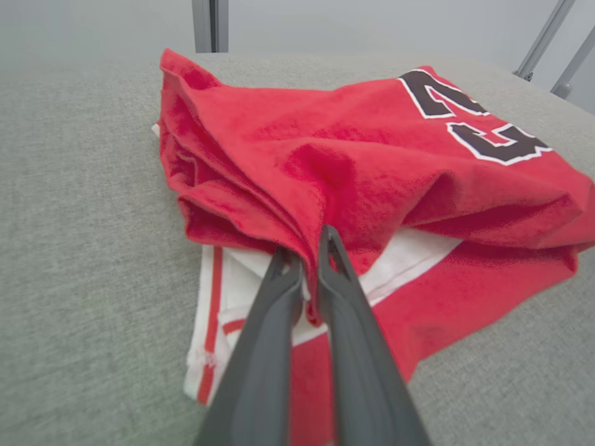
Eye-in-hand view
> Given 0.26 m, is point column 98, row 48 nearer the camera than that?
no
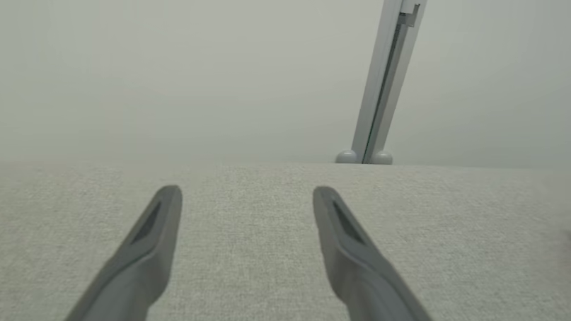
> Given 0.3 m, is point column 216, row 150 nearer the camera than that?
no
